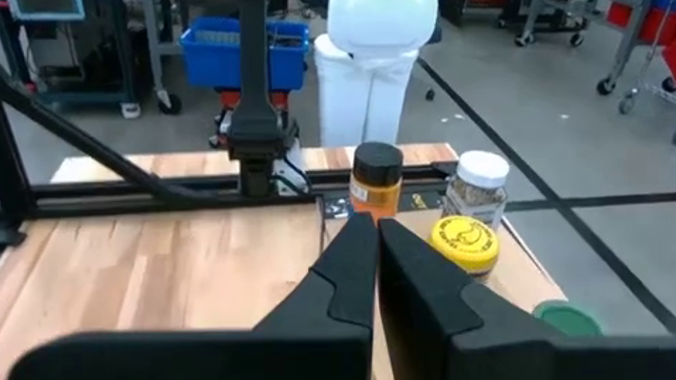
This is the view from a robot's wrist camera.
Estimate how far the jar at 477,194 sits to the left or right of the gripper tips. Spell it out.
right: one hundred eighteen millimetres
How far must the arm move sideways so the gripper is aligned with the green lid at 555,311? Spell it out.
right: one hundred twenty-two millimetres
In the end effector's frame, what's the up/down move from the current aim to the green lid at 555,311? Spell it out.
down: one hundred twenty-six millimetres
